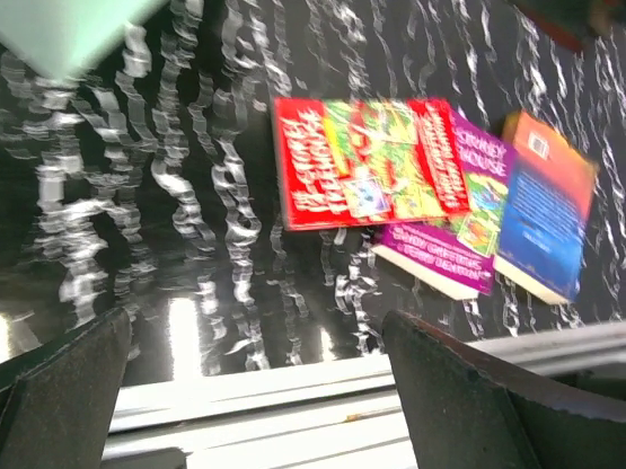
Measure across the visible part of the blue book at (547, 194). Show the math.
Real size ≈ 22.5 cm
Endpoints: (540, 298), (552, 128)
Apparent size = √((552 - 540)² + (298 - 128)²) = 170 px
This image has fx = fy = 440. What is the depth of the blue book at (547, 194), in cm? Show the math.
Distance from the camera = focal length × real size / apparent size = 440 × 22.5 / 170 = 58.2 cm
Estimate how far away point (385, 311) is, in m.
0.467
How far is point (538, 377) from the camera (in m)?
0.087
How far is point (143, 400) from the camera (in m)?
0.365
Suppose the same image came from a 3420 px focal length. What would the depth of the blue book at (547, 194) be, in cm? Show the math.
Distance from the camera = focal length × real size / apparent size = 3420 × 22.5 / 170 = 452.6 cm
